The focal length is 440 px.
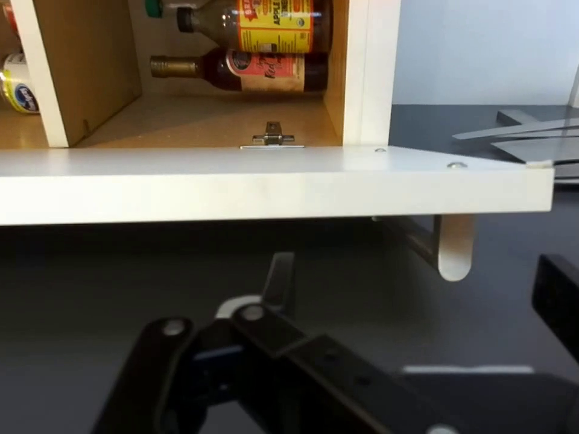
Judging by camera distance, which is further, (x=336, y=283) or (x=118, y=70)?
(x=118, y=70)

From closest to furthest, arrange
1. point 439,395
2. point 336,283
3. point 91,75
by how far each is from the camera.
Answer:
point 439,395
point 336,283
point 91,75

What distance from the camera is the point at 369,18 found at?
1.405 ft

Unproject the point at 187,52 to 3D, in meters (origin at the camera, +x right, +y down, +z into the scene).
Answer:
(-0.153, -0.248, 0.685)

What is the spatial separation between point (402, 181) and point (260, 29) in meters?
0.443

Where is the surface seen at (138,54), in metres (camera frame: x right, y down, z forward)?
(-0.227, -0.247, 0.695)

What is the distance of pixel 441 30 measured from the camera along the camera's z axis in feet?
2.416

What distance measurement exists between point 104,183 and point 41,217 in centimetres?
3.0

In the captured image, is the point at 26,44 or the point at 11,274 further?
the point at 26,44

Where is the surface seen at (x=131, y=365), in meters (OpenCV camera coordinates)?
(-0.034, 0.032, 0.098)

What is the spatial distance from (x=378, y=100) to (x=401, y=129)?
0.611ft

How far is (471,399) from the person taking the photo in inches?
3.32

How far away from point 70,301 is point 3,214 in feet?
0.370

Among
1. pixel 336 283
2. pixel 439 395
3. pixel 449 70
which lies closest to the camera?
pixel 439 395

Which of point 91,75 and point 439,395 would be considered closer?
point 439,395

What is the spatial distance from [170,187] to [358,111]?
12.94 inches

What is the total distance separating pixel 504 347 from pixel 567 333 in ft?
0.375

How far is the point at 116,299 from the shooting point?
0.286 m

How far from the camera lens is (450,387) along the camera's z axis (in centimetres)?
8.8

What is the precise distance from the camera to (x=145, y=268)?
1.050 ft

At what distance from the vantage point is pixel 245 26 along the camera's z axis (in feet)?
1.832

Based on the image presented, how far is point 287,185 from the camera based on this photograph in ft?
0.604

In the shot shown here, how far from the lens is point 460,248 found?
0.722 feet
